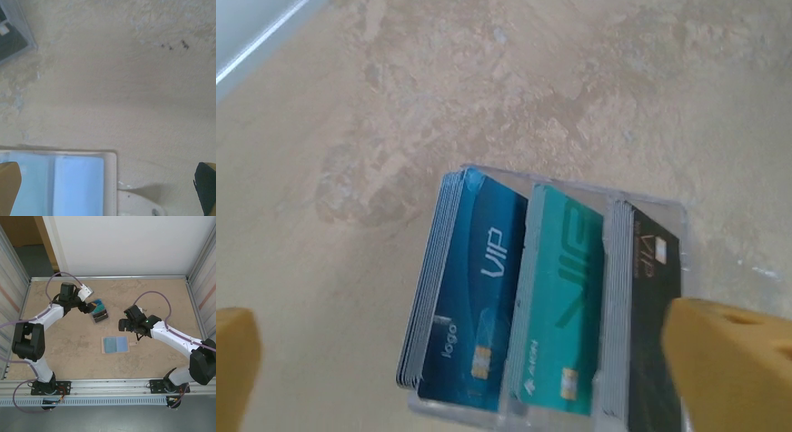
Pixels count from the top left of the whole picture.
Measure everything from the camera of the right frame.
Robot, how far forward along the tool axis is the credit cards at (481, 288) from your fingertips? Round it.
7 cm
side-to-side offset of the credit cards at (481, 288) from fingertips
Round it.
Right by 1 cm
